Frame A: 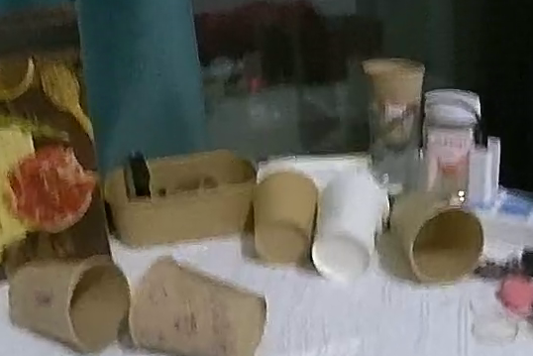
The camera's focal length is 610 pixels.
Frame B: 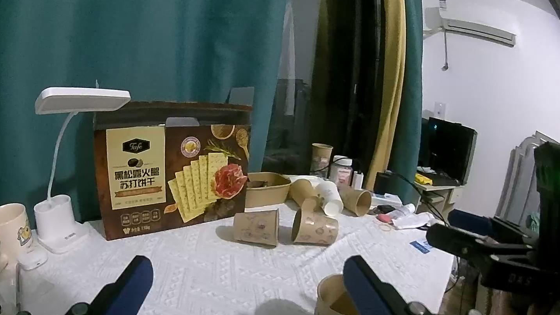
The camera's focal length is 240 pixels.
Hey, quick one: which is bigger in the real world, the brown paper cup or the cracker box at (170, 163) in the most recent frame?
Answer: cracker box
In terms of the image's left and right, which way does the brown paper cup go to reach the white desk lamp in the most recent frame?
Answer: left
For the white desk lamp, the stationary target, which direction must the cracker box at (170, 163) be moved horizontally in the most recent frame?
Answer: left
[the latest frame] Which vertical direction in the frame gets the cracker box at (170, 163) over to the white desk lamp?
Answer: down
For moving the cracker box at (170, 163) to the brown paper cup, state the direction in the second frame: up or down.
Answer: down
